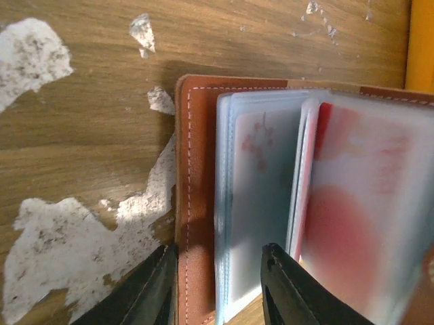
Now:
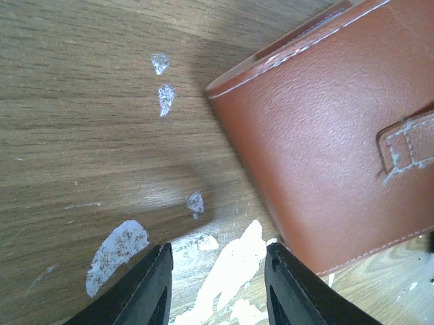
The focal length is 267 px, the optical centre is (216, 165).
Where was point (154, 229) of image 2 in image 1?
[81, 52]
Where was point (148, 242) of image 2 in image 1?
[71, 69]
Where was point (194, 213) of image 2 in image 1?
[142, 48]
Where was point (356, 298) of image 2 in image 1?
hidden
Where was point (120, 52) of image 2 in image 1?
out of view
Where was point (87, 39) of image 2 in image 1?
out of view
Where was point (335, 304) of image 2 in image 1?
on the gripper
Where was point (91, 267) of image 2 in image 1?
out of view
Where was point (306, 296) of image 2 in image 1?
on the gripper
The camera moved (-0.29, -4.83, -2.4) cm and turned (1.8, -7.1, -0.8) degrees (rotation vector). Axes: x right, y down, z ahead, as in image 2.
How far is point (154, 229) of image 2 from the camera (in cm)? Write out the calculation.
In image 1: (81, 52)
Lens distortion: small
Without the rotation = (81, 52) rotated by (-1.8, 7.1, 0.8) degrees = (123, 66)
Disparity in y = 66 − 229 = -163 px
Pixels from centre = 66 − 165 = -99 px
Depth = (focal length × move down − pixels from centre × move ahead) / disparity = (267 × (-4.83) − (-99) × (-2.4)) / (-163) = (-1289.61 − 237.6) / (-163) = -1527.21 / (-163) = 9.4 cm
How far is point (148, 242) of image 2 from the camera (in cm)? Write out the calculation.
In image 1: (71, 69)
Lens distortion: small
Without the rotation = (71, 69) rotated by (-1.8, 7.1, 0.8) degrees = (114, 82)
Disparity in y = 82 − 242 = -160 px
Pixels from centre = 82 − 165 = -83 px
Depth = (focal length × move down − pixels from centre × move ahead) / disparity = (267 × (-4.83) − (-83) × (-2.4)) / (-160) = (-1289.61 − 199.2) / (-160) = -1488.81 / (-160) = 9.3 cm
